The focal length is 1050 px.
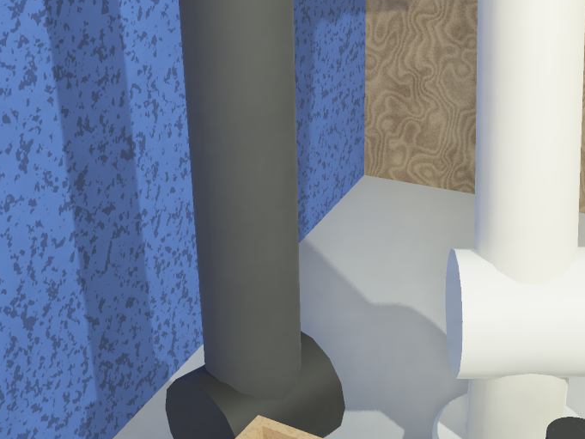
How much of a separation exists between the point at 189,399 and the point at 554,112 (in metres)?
0.328

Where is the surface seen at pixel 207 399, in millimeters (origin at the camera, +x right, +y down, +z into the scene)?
(-59, 125, 732)

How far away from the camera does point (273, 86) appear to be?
25.14 inches

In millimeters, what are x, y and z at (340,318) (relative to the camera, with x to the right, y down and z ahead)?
(49, 101, 1070)

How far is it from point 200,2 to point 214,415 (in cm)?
28.9

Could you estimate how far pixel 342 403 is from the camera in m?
0.780

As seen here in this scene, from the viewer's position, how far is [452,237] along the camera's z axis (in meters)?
1.217

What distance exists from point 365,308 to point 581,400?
244 millimetres

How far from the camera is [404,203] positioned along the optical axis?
1.299 metres

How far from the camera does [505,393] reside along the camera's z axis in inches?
31.07

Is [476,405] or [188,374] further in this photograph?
[476,405]

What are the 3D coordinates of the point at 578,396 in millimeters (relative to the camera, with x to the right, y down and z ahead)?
(258, 159, 946)

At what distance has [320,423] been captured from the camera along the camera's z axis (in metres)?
0.770

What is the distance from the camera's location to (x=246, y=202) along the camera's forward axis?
26.26 inches

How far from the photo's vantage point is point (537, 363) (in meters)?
0.762

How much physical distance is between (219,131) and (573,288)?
0.286m

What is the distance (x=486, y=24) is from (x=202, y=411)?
33.9 cm

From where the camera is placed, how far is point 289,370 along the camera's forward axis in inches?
29.27

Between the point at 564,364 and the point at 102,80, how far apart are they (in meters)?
0.404
